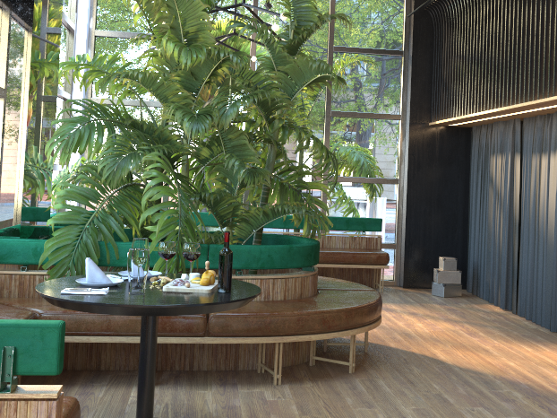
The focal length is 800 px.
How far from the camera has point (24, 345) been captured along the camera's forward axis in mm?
2588

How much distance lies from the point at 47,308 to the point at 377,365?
232 cm

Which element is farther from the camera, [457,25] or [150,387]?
[457,25]

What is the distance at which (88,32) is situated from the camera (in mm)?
9463

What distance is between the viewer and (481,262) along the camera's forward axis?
9.20 m

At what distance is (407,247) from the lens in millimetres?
9828

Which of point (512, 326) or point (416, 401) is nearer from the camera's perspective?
point (416, 401)

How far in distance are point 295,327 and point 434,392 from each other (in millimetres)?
978

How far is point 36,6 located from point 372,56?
209 inches

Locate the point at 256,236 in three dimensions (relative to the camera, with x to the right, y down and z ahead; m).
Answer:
(-0.17, 0.21, 6.38)

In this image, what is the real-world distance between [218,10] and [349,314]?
10.5 ft

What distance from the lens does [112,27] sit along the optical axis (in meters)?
9.60

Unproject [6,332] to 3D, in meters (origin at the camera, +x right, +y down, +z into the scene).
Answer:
(-0.84, 0.38, 2.58)

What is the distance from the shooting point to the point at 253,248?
5.53m

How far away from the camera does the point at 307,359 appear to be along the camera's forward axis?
5859 millimetres

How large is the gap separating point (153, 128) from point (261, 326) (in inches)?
73.0

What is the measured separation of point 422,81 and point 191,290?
6520 millimetres

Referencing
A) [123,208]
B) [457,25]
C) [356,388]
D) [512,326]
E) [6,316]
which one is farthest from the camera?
[457,25]

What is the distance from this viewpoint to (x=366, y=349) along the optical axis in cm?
621

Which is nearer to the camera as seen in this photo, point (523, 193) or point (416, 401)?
point (416, 401)

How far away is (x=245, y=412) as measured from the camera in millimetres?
4606

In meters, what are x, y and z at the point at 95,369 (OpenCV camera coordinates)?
(-1.20, 1.04, 5.45)

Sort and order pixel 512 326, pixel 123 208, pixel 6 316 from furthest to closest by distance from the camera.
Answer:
1. pixel 512 326
2. pixel 123 208
3. pixel 6 316
